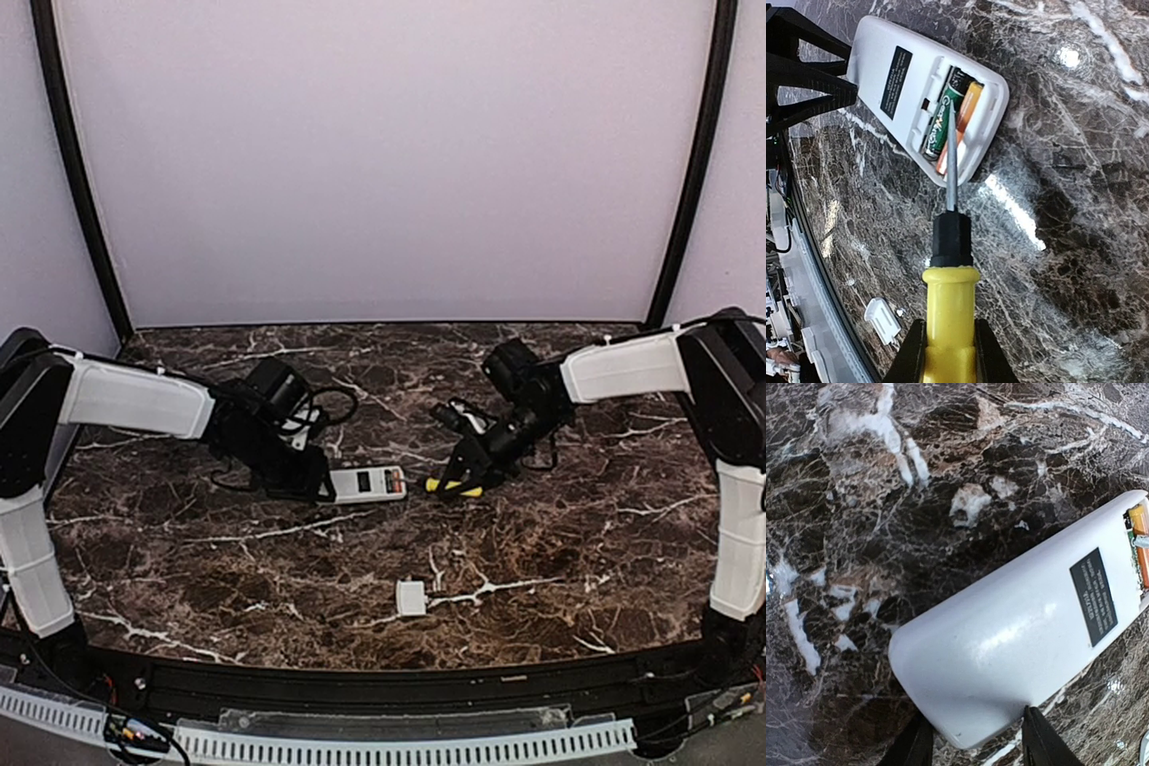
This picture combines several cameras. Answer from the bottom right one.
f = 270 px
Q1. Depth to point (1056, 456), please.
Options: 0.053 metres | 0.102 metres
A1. 0.102 metres

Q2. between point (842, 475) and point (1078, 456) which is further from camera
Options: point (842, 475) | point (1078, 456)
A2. point (1078, 456)

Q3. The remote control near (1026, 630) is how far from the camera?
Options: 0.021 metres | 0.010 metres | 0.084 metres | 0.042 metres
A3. 0.084 metres

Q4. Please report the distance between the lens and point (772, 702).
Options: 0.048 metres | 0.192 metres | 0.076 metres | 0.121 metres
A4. 0.076 metres

